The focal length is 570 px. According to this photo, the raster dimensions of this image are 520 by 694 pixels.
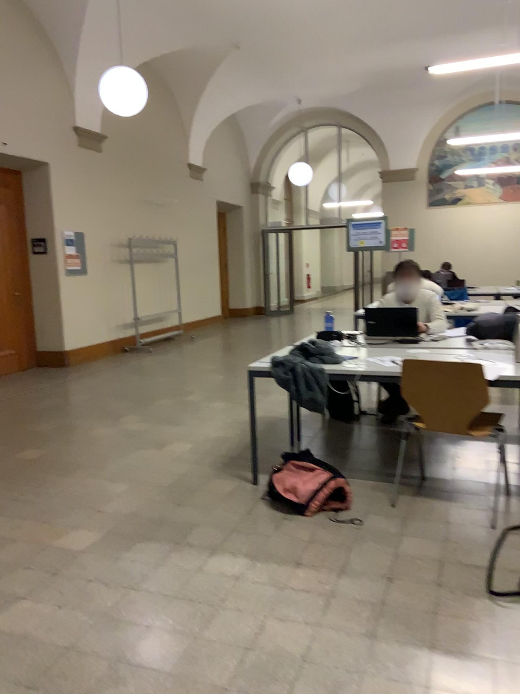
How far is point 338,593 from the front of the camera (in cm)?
229

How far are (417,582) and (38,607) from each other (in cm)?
151

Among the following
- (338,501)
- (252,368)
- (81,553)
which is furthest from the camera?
(252,368)

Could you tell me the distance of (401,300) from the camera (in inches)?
175

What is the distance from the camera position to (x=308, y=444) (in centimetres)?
419

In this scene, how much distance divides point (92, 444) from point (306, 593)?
241 cm

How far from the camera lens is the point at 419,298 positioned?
4.38 m

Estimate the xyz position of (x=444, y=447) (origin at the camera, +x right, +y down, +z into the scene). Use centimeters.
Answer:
(126, 73, 391)

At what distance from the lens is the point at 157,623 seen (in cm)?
212

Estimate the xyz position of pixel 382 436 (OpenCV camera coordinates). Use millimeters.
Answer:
(908, 716, 4246)

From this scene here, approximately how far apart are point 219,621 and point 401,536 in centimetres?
104

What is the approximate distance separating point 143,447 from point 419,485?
6.36 ft

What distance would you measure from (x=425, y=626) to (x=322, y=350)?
1.75 meters

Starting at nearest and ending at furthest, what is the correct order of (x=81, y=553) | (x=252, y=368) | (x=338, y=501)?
(x=81, y=553) < (x=338, y=501) < (x=252, y=368)

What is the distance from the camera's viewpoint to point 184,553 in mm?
2629

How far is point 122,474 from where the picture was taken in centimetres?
363

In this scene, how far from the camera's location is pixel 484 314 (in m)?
4.00

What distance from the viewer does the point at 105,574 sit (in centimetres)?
246

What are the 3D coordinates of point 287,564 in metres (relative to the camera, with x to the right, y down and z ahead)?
(0.12, 0.98, 2.52)

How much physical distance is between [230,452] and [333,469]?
92 cm

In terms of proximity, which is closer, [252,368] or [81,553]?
[81,553]

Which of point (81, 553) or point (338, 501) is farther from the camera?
point (338, 501)

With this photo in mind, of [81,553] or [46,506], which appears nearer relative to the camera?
[81,553]
